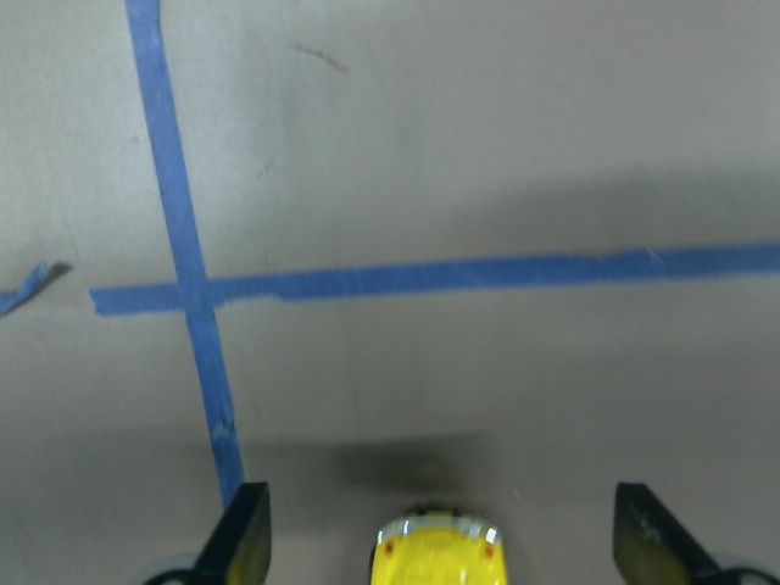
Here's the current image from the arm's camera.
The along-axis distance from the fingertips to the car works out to 0.019m.
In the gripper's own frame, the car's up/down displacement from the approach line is 0.027m down.
